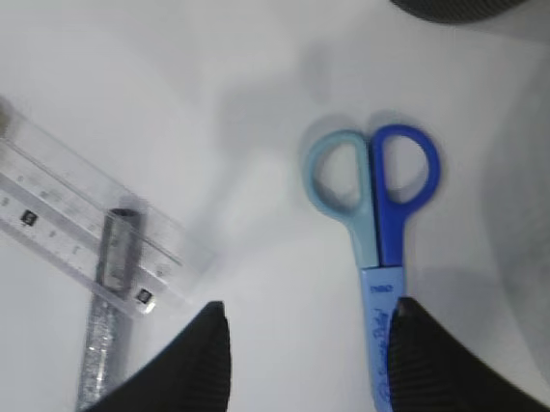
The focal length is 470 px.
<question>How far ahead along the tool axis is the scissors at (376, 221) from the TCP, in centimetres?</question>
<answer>6.8 cm.</answer>
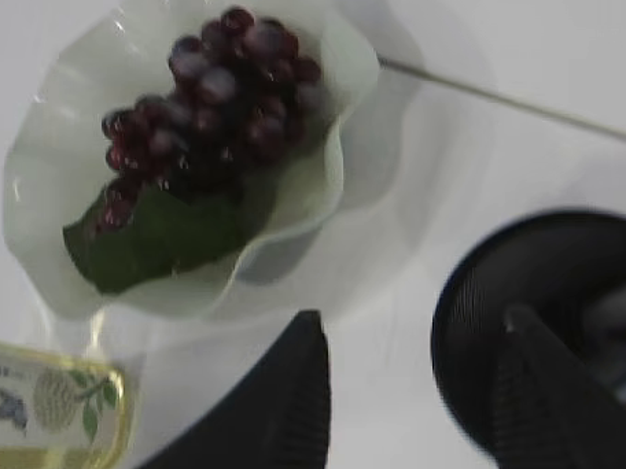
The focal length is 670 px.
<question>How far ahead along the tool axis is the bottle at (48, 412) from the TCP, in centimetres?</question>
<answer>13.9 cm.</answer>
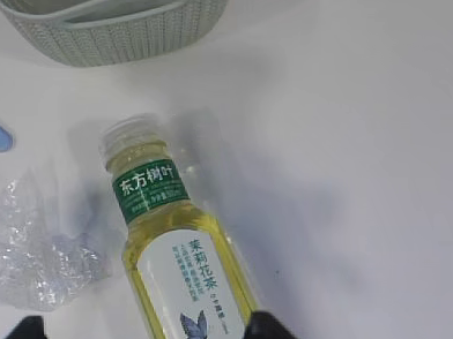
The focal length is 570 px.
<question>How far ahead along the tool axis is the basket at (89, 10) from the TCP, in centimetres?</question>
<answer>22.0 cm.</answer>
